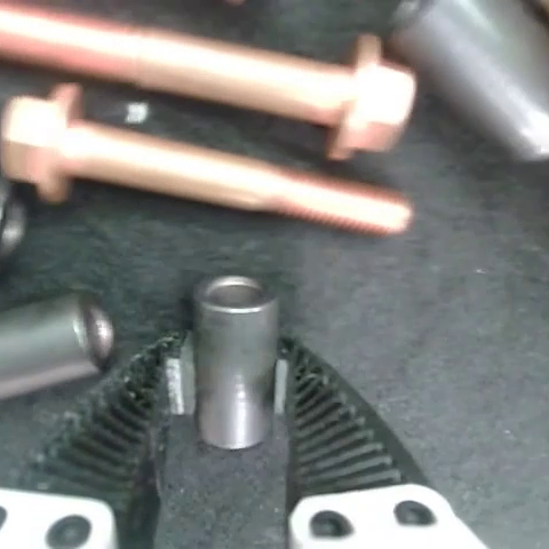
the short grey sleeve longest dimension - 4.1 cm
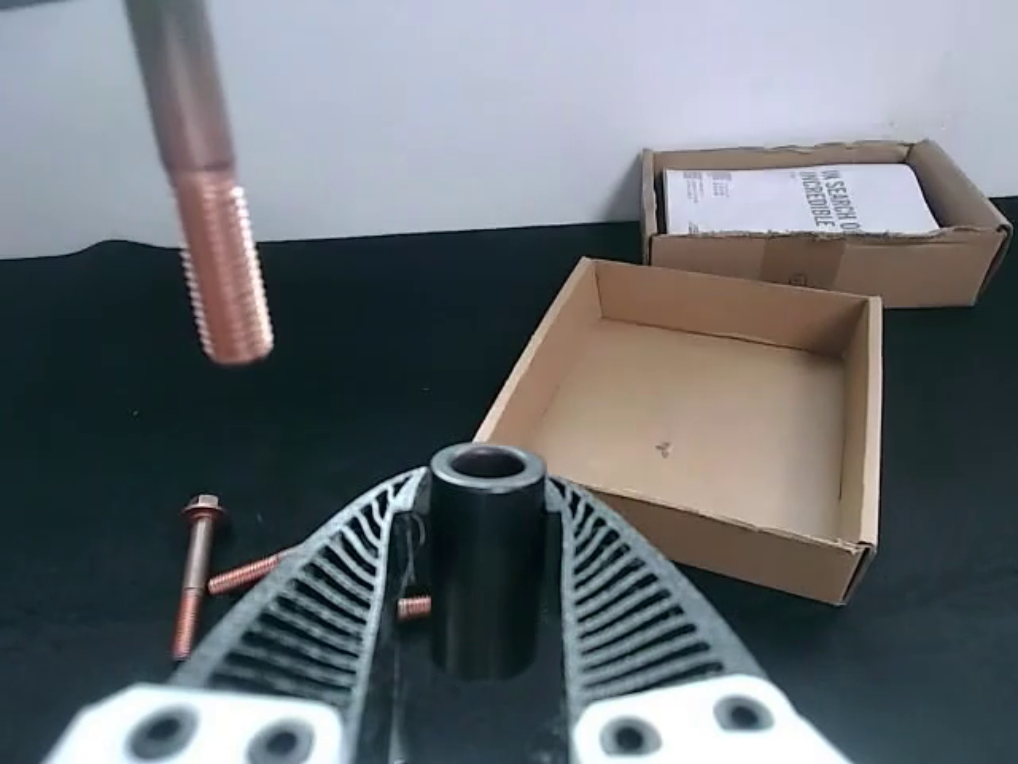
the black sleeve longest dimension - 4.1 cm
